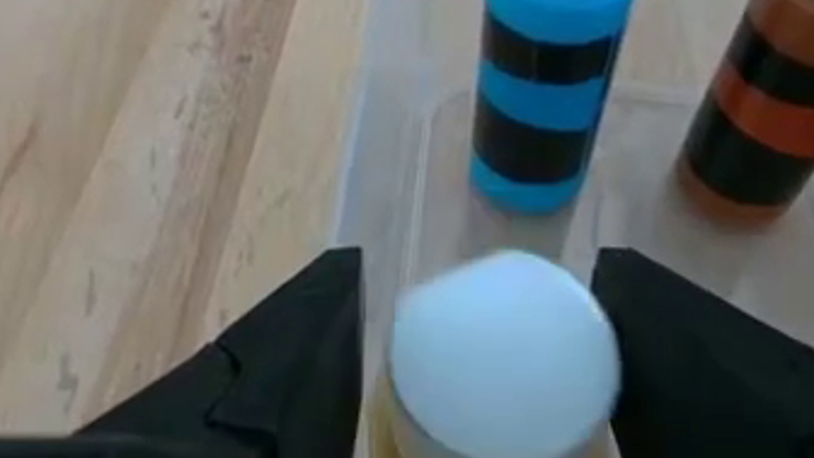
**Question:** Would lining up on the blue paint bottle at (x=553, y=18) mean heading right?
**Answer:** Yep.

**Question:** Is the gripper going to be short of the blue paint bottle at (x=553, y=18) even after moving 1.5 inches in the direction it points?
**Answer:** Yep.

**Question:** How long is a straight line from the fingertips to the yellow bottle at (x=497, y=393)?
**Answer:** 2.4 centimetres.

